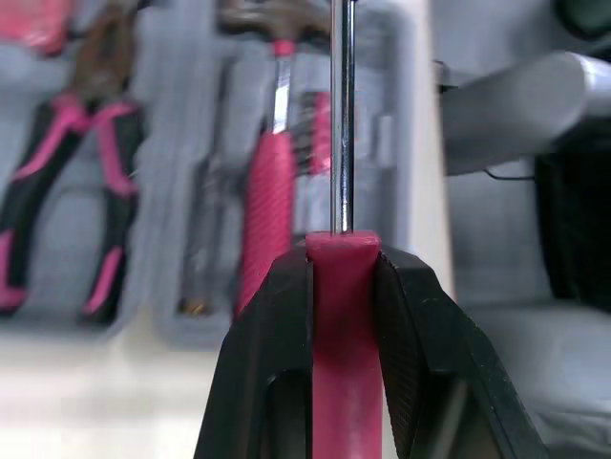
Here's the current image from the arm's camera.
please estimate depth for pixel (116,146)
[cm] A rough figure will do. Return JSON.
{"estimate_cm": 18}
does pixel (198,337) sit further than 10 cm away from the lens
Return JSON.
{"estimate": true}
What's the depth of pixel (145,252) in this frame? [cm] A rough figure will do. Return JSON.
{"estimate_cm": 17}
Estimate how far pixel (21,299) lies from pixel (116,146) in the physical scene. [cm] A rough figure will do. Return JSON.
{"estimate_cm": 8}
